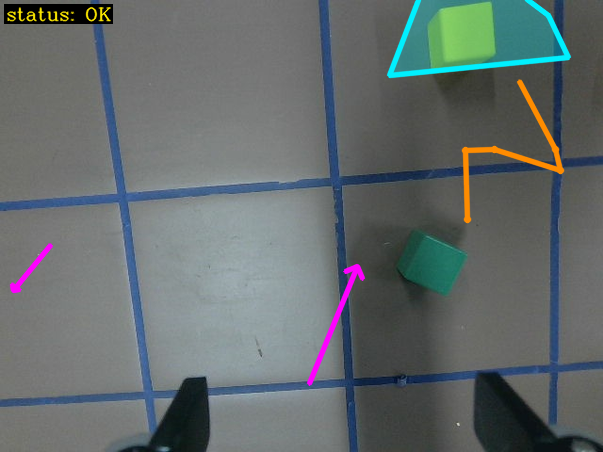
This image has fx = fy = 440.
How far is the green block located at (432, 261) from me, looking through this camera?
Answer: 44.5 cm
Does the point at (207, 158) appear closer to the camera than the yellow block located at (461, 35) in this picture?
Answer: no
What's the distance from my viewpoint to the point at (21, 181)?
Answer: 49.0 cm
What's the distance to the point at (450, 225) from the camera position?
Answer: 49.1 cm
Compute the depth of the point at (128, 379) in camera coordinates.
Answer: 52.6 cm
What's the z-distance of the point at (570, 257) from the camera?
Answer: 49.5 cm
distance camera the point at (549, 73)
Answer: 46.4 cm
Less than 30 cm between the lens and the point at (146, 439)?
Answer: no
